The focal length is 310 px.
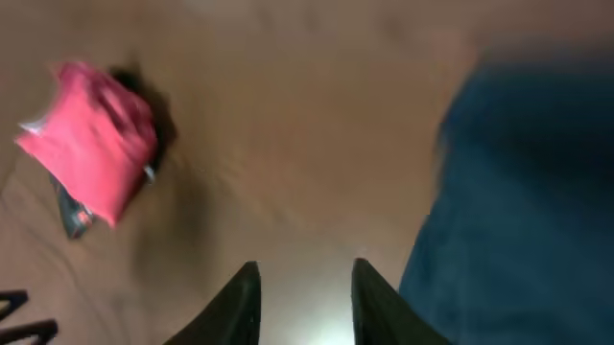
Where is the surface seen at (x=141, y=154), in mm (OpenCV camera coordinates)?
(-228, -23, 435)

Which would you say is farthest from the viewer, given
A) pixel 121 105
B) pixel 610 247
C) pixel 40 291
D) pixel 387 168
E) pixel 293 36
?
pixel 40 291

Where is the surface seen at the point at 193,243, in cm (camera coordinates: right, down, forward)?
(-14.1, 9.2, 39.4)

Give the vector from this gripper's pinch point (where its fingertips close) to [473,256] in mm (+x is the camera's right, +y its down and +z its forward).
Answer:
(139, 35, 159)

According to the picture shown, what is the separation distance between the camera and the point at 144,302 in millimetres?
413

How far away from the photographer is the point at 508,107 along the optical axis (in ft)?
0.865

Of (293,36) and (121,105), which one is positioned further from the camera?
(121,105)

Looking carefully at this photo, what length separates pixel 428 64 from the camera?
0.303 meters

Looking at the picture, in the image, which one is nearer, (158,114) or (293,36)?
(293,36)

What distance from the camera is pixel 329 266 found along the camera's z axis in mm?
308

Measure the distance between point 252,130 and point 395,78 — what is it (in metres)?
0.178

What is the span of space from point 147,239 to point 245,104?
0.766ft

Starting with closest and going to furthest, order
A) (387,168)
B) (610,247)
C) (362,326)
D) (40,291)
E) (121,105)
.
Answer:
(362,326)
(610,247)
(387,168)
(121,105)
(40,291)

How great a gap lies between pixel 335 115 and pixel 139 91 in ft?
1.186

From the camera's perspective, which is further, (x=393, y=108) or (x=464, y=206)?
(x=393, y=108)

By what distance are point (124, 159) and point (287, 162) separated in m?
0.239

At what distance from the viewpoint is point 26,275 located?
55.8 cm

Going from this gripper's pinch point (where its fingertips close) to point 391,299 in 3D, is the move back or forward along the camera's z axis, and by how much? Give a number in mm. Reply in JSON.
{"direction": "back", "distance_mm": 26}

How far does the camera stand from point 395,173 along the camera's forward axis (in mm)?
296

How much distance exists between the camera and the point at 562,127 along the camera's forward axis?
24.4cm

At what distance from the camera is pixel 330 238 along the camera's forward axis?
0.313 meters

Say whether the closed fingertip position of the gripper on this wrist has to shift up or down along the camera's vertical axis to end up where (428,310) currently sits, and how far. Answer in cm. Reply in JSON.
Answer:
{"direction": "down", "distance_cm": 8.3}

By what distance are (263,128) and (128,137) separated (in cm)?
19.1

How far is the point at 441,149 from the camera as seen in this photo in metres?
0.282

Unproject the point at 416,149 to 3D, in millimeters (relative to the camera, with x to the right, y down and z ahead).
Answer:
(106, -20, 292)

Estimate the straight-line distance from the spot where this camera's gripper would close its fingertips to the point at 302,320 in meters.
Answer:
0.243

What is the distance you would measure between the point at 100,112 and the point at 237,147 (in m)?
0.204
